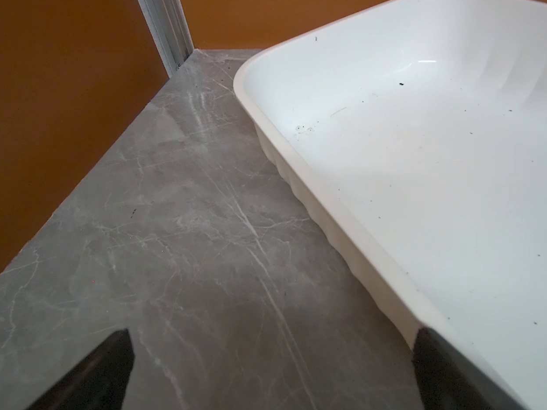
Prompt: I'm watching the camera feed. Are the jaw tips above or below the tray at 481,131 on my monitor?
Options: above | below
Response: below

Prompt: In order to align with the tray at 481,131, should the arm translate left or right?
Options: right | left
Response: right

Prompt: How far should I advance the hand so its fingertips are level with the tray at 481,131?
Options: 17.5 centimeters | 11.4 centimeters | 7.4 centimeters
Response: 17.5 centimeters

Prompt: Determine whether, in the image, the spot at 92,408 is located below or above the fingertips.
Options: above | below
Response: below

